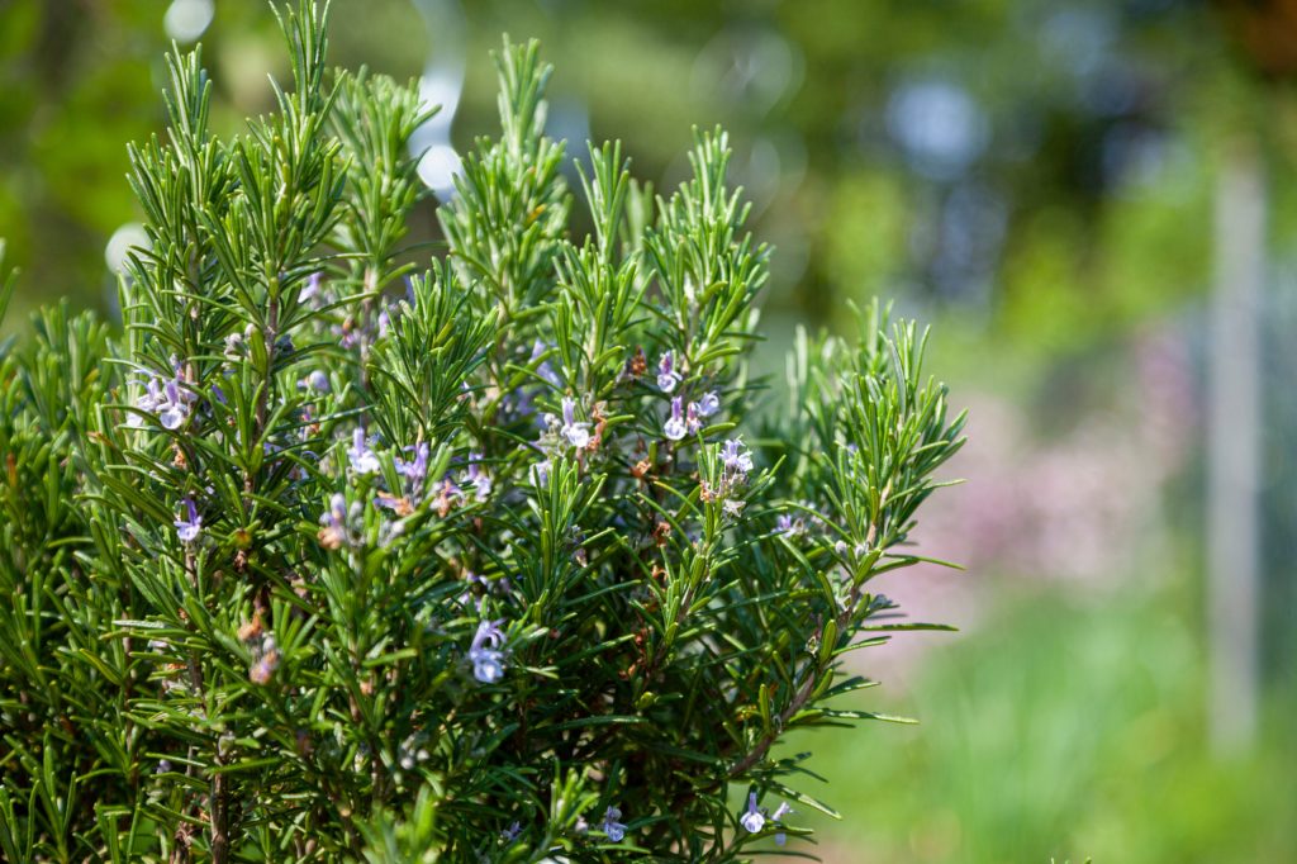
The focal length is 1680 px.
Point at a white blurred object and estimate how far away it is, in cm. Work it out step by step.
Position in the image: (1238, 446)
Opposite edges: (1233, 753), (1243, 141)
Apparent size = √((1243 − 1233)² + (753 − 141)²) = 612 px
Real size ≈ 125.0 cm
Depth = focal length × real size ÷ apparent size = 1680 × 125.0 ÷ 612 = 343.1 cm
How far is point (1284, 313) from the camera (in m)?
3.356
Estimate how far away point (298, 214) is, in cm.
149.7
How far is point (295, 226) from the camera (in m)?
1.497
